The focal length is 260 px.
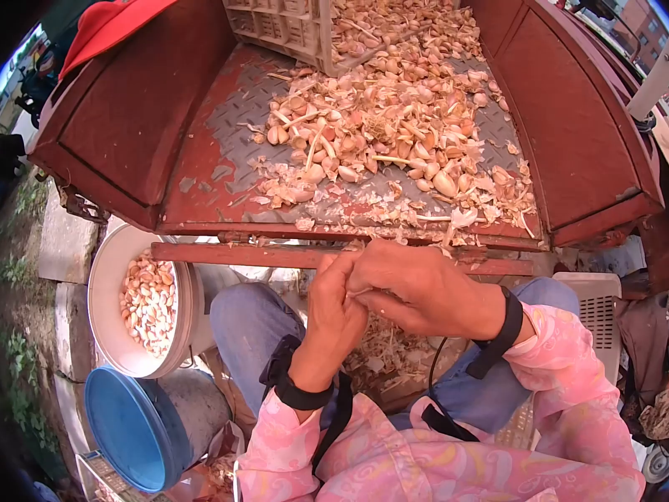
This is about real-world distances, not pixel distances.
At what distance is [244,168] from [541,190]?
47.8cm

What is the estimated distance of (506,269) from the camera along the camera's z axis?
0.335 meters

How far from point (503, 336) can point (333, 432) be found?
0.286 metres

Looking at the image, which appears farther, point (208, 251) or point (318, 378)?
point (208, 251)

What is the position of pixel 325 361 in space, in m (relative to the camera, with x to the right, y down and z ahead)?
(-0.009, 0.101, 0.222)

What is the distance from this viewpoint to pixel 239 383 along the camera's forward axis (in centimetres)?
31.3

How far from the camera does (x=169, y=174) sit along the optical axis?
335mm

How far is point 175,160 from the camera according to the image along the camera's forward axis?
345mm

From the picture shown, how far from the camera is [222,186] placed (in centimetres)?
33.9

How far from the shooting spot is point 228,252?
310mm

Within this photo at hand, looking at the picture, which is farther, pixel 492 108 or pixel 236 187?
pixel 492 108

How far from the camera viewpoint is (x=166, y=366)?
0.362 m

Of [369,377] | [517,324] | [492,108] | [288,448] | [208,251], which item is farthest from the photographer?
[369,377]

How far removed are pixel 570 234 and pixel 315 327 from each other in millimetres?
370

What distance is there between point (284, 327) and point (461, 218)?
278 mm

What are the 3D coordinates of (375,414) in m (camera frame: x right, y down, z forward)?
(0.060, 0.254, 0.339)

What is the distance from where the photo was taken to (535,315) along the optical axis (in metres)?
0.185

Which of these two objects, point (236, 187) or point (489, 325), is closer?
point (489, 325)

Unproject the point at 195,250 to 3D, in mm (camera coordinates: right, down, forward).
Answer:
(-187, -2, 311)

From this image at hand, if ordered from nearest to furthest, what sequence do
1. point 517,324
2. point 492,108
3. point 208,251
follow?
point 517,324
point 208,251
point 492,108

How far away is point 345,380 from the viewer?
1.319 feet

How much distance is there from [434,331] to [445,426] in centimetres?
22.9

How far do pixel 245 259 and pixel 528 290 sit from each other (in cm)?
39.4
